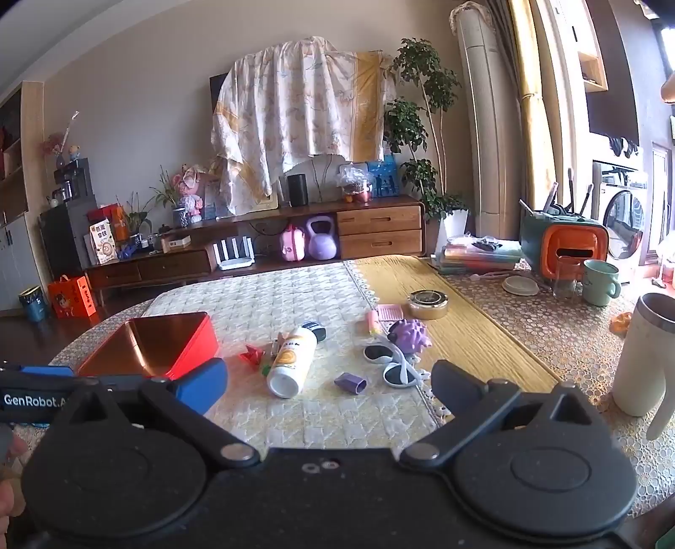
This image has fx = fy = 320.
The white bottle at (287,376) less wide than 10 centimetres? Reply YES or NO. YES.
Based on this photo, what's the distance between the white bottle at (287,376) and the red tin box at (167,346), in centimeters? 29 centimetres.
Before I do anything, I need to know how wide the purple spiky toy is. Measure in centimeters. 5 centimetres.
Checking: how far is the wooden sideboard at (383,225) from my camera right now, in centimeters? 180 centimetres.
